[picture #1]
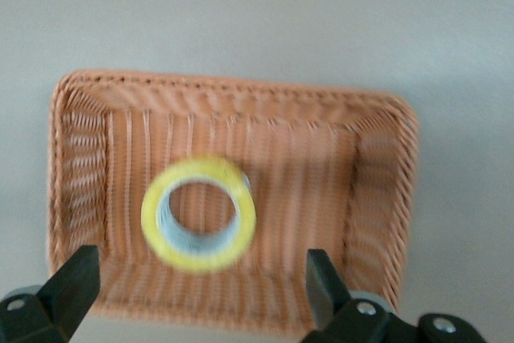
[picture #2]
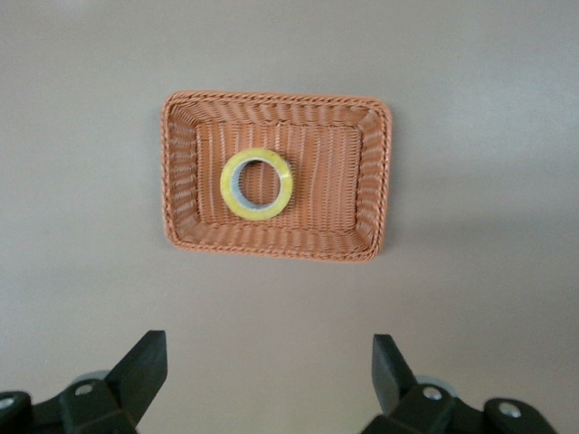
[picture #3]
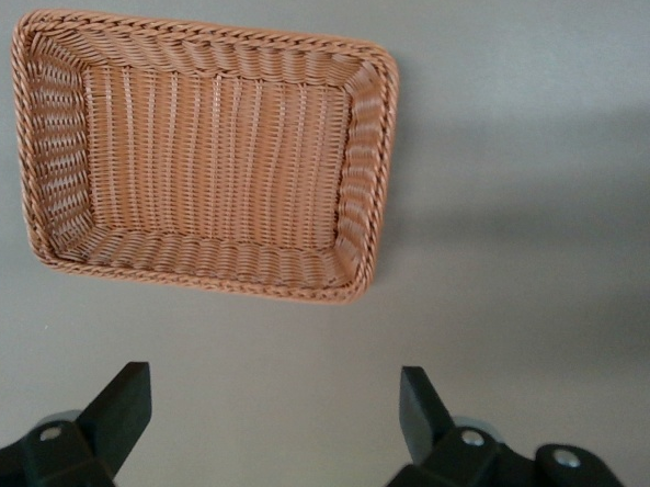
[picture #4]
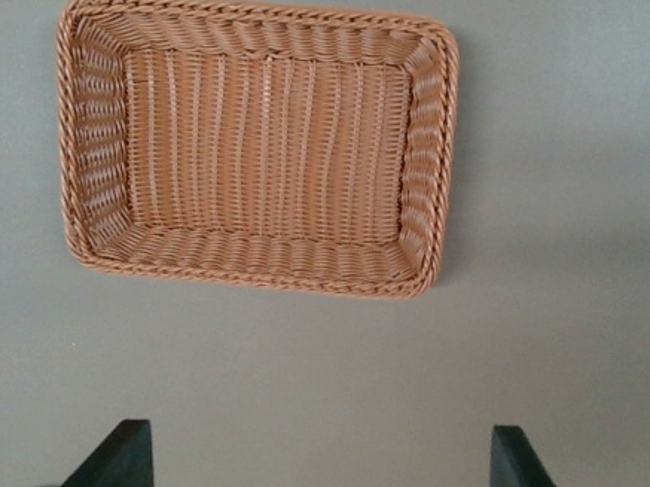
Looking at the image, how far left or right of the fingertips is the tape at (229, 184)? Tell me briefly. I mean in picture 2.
Just about 8.9 centimeters to the left.
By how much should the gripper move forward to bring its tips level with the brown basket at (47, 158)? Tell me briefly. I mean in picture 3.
26.3 centimeters or so.
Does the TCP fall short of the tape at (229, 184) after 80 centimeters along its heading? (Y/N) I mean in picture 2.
N
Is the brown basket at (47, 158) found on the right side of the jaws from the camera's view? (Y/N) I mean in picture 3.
N
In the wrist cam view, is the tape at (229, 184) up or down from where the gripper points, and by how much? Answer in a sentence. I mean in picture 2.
Nudge it 8.4 centimeters up.
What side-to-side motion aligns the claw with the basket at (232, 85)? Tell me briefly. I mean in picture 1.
Looks like 1.6 centimeters to the right.
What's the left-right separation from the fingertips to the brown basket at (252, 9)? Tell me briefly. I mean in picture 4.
About 8.0 centimeters to the left, I think.
